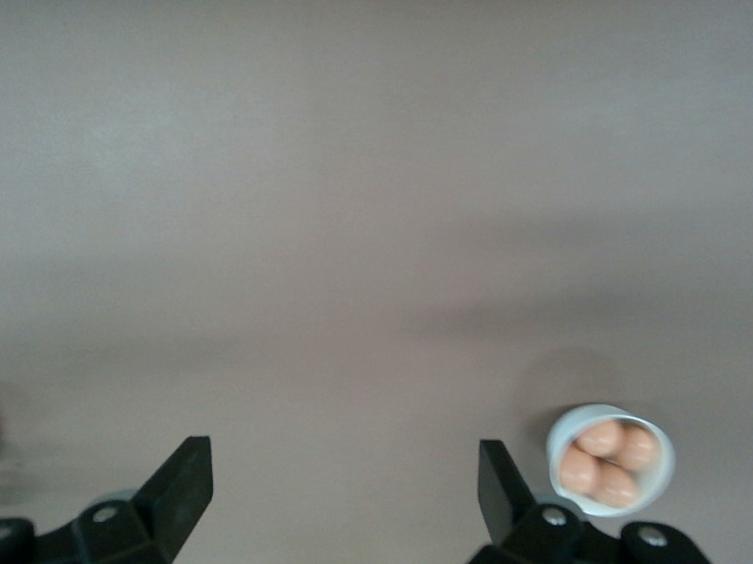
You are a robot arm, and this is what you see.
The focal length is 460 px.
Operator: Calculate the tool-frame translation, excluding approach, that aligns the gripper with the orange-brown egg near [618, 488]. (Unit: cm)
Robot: 25.4 cm to the right, then 17.9 cm down
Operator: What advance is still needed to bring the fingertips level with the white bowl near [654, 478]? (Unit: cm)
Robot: around 28.1 cm
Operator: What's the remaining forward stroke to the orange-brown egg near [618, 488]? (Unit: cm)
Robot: around 27.0 cm
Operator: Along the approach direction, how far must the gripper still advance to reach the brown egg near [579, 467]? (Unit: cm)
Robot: around 27.2 cm
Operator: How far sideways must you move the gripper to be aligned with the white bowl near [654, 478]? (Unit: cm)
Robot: 29.8 cm to the right
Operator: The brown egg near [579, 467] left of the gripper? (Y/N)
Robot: N
